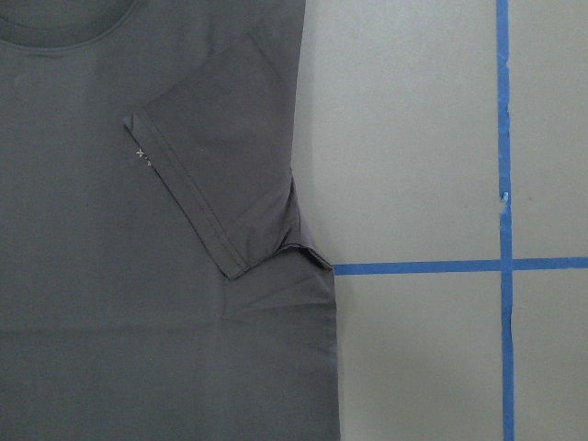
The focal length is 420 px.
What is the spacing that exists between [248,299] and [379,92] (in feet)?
0.711

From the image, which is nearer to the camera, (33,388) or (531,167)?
(531,167)

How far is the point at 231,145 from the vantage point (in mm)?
376

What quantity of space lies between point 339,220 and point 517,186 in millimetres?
157

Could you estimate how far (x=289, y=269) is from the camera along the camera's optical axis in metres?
0.376

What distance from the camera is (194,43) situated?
37.8 centimetres

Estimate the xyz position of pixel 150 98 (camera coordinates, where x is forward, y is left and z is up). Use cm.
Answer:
(38.2, 13.0, 10.8)

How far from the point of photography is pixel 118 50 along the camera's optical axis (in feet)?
1.252

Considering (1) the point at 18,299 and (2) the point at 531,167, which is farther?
(1) the point at 18,299

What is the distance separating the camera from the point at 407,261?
37.4cm

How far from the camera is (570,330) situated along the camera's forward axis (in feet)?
1.208

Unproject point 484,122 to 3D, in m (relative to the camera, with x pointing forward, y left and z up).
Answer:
(0.368, -0.164, 0.084)

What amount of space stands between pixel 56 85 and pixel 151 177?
12.1 cm

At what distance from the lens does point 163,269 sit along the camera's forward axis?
0.384m

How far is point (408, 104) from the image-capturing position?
37.1 cm

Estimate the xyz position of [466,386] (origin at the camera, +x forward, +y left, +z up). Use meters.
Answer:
(0.374, -0.151, -0.147)

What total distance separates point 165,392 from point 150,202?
173 millimetres

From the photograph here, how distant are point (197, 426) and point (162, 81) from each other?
0.314m

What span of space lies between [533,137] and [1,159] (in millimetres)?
476

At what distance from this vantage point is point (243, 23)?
375mm
